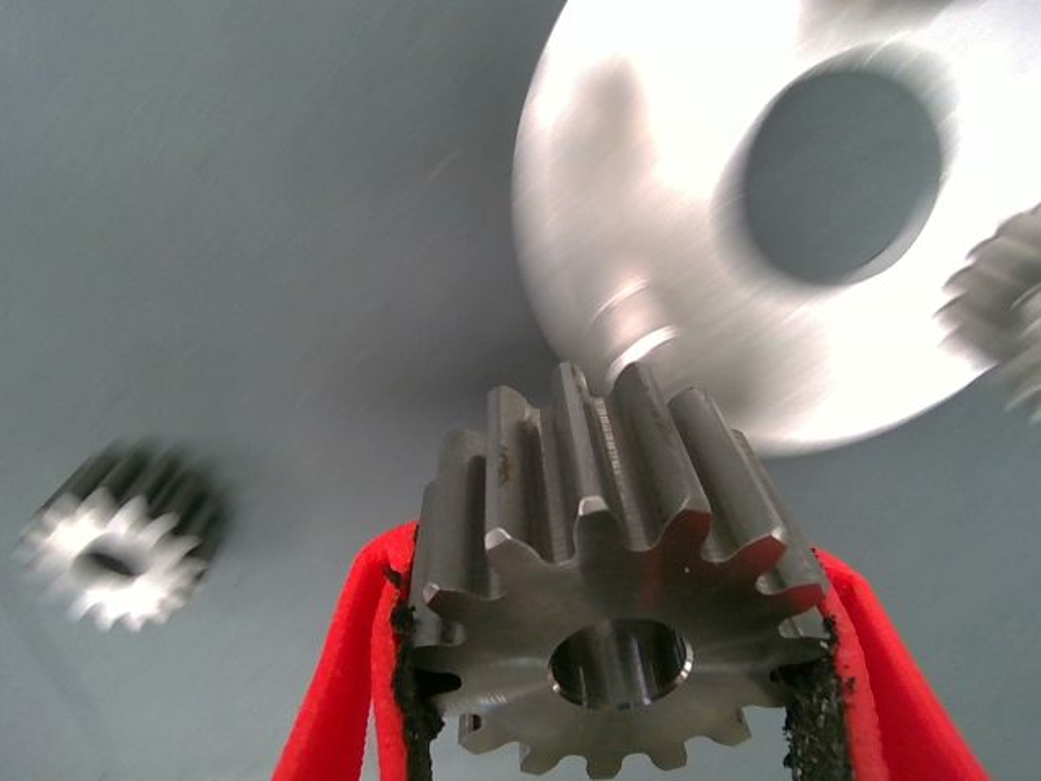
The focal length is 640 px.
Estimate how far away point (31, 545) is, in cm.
15.3
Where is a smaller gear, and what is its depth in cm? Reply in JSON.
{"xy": [124, 537], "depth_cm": 15.5}
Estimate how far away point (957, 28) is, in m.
0.125
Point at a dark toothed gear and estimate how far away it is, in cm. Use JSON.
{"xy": [615, 578], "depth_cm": 6.8}
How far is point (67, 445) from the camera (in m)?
0.169
